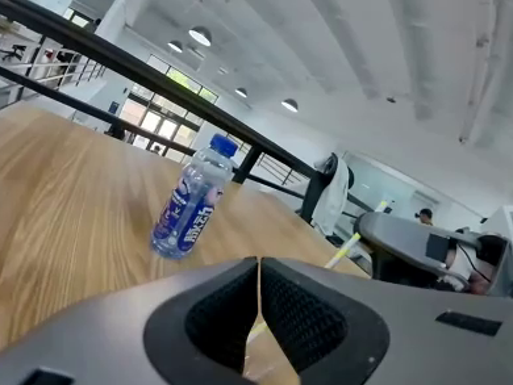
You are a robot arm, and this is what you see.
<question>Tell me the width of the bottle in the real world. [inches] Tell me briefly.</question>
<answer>The bottle: about 2.4 inches.</answer>
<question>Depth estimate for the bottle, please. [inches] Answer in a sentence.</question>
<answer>The depth is 10.5 inches.</answer>
